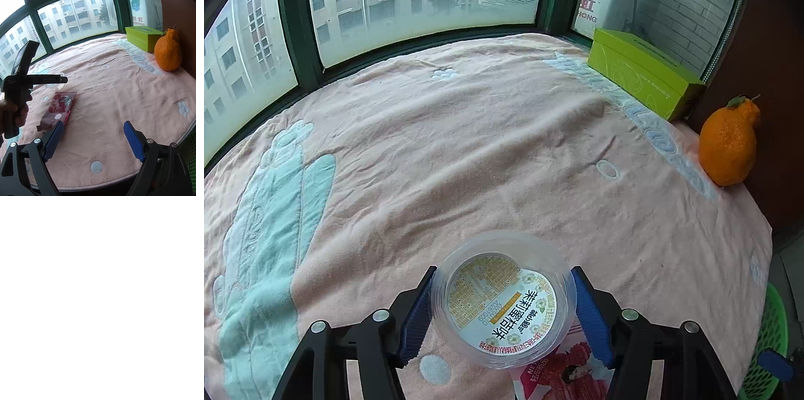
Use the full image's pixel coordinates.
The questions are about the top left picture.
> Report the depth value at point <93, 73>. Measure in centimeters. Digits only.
30.2
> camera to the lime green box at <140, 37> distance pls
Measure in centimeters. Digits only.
31.8
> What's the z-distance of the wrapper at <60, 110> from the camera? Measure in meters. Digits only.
0.218
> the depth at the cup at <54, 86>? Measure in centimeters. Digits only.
29.4
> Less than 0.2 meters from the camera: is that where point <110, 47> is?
No.
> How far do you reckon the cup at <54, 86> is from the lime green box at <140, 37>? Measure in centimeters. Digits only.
41.6
